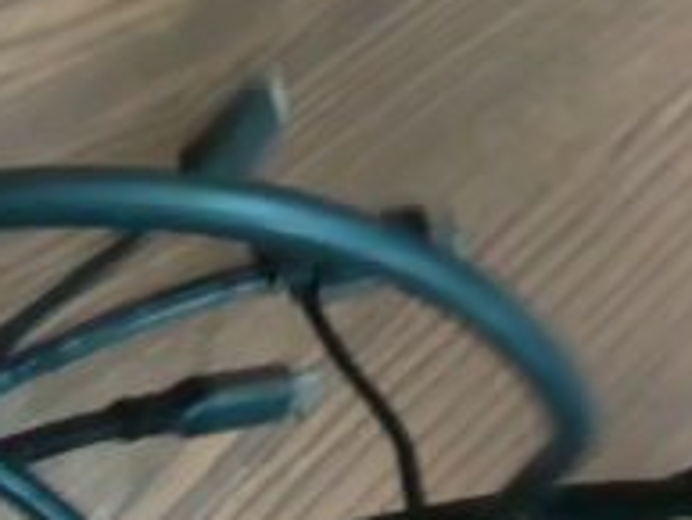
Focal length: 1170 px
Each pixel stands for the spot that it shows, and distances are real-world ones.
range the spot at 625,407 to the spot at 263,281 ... 0.179 m
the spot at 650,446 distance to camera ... 0.480 m
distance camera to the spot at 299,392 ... 0.362 m
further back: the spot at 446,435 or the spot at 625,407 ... The spot at 625,407
